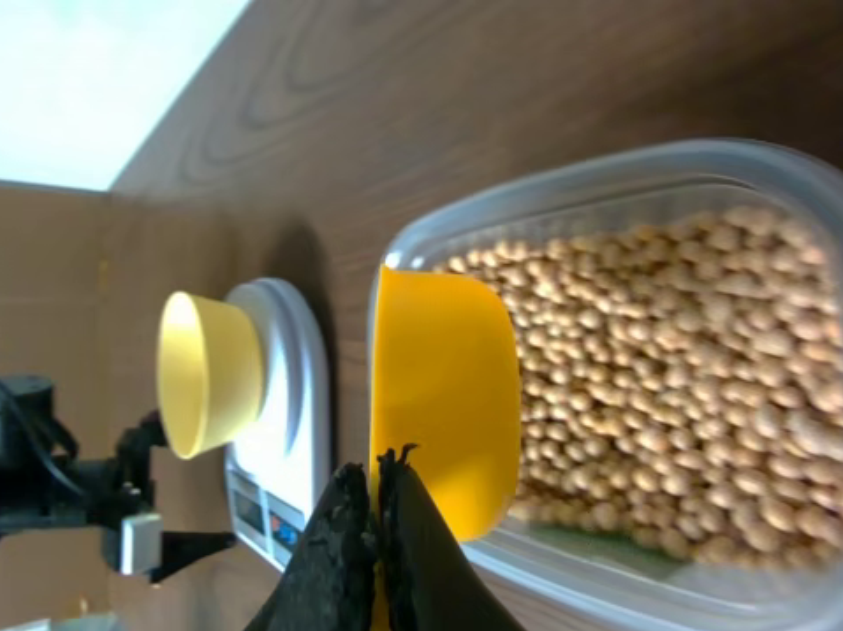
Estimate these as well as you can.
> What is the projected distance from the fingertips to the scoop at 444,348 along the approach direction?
0.031 m forward.
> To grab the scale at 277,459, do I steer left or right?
Going by the photo, left.
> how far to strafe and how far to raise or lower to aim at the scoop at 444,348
Move 0.018 m to the right and 0.016 m up to align with the scoop at 444,348.
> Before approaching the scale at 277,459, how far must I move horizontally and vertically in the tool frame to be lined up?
The sideways and vertical offset from the gripper's axis to the scale at 277,459 is 0.057 m to the left and 0.192 m down.
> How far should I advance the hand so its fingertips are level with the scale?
Looks like 0.253 m.
